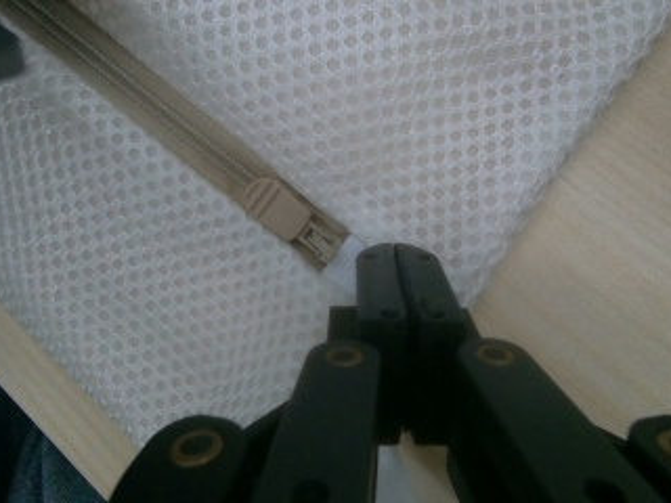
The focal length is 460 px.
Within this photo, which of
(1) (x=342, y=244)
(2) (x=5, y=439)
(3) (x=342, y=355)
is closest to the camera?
(3) (x=342, y=355)

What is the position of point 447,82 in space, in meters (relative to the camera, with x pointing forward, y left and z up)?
(0.104, -0.026, 0.039)

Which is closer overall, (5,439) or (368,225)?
(368,225)

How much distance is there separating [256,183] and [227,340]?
0.038m

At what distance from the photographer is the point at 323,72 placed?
0.108 m

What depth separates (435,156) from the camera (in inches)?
4.11

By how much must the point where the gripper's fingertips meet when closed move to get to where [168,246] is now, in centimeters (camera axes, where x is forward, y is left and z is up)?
(0.1, 5.3, 1.0)

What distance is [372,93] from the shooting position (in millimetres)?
107

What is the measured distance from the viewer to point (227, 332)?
9.9 centimetres

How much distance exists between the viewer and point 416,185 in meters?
0.098

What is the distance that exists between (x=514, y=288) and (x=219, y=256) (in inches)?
2.68

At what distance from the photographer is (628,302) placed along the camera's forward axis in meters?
0.097

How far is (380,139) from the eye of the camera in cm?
10.7

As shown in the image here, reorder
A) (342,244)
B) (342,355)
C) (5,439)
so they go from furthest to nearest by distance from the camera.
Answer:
1. (5,439)
2. (342,244)
3. (342,355)

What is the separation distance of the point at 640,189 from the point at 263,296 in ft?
0.280

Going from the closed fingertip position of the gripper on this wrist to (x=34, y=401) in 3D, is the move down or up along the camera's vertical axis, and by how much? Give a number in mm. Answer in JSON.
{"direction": "down", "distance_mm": 33}

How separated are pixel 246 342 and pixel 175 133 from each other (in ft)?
0.188

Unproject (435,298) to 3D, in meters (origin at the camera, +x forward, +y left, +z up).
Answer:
(0.074, -0.016, -0.008)

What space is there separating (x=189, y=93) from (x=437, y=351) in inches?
3.53

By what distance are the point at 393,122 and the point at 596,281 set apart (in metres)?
0.058

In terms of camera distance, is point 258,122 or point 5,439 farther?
point 5,439

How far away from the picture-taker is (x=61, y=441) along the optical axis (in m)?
0.125

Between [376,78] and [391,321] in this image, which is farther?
[376,78]

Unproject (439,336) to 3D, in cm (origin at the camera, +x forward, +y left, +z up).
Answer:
(6.9, -1.6, -1.3)

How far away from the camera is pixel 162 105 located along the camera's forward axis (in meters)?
0.118

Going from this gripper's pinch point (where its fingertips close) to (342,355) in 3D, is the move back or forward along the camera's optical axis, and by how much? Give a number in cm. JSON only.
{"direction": "back", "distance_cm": 4.6}

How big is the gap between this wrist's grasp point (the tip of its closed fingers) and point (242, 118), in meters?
0.055
